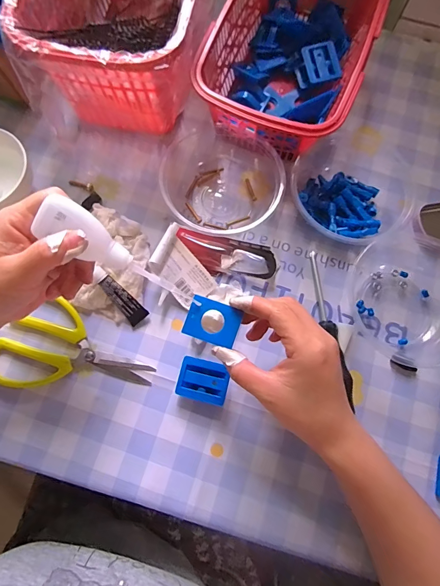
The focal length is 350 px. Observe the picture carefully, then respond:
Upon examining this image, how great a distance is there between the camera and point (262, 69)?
0.402 metres

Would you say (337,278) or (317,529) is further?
(337,278)

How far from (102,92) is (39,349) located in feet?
0.813

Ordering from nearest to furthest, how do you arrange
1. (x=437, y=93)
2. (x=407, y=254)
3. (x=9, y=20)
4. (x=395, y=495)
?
(x=395, y=495) < (x=9, y=20) < (x=407, y=254) < (x=437, y=93)

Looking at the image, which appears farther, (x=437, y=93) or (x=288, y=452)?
(x=437, y=93)

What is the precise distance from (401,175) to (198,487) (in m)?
0.373

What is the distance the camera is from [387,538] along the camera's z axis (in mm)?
244

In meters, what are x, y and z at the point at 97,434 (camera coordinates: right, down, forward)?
(-0.108, 0.125, 0.309)

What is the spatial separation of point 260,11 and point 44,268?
38.5 centimetres

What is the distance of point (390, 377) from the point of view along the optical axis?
327 mm

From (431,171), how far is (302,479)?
345 millimetres

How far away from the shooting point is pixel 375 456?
247 mm

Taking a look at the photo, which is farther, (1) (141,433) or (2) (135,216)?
(2) (135,216)

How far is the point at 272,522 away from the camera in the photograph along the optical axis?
29.5 cm

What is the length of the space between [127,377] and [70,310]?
8.2 centimetres

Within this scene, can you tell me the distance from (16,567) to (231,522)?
0.540 feet

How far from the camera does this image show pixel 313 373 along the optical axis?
0.233 metres

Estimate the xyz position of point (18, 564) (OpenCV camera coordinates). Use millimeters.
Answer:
(-151, 204, 262)

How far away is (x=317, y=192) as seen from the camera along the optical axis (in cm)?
35.3

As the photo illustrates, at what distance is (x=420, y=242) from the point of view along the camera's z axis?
35.5 centimetres

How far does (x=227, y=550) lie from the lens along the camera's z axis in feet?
1.409

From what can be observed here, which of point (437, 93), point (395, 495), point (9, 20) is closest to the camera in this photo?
point (395, 495)

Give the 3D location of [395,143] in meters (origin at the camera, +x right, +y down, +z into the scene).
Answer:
(0.198, -0.168, 0.394)
